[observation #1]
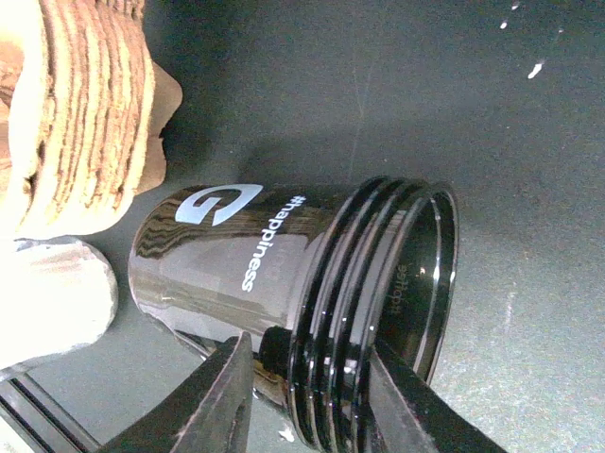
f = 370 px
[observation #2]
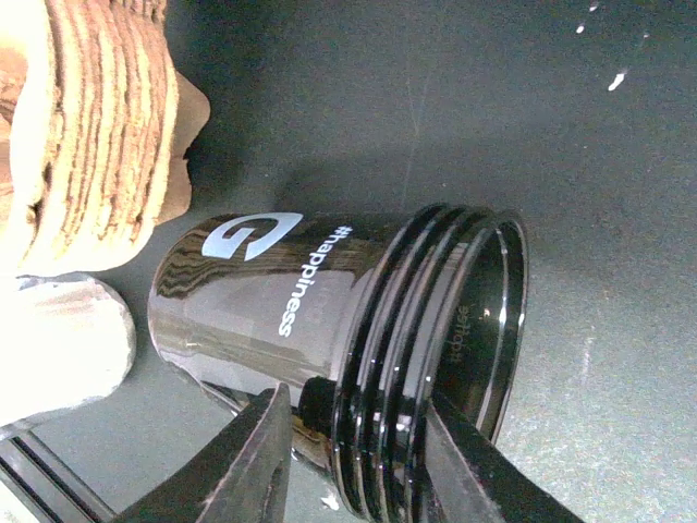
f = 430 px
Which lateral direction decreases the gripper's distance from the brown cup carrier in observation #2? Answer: Left
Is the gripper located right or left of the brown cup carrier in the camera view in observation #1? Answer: Right
